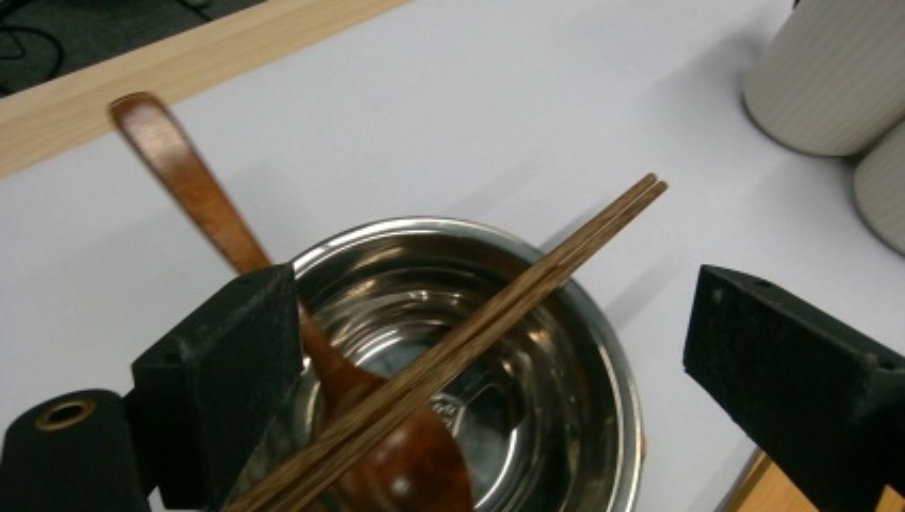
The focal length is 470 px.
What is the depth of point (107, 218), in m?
0.225
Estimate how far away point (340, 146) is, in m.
0.259
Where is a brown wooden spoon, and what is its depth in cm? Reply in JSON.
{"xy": [410, 474], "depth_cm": 16.0}
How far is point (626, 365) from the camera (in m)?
0.155
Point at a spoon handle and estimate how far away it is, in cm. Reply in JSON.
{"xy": [146, 122], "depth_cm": 14.5}
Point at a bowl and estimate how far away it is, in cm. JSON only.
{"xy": [538, 410], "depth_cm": 18.0}
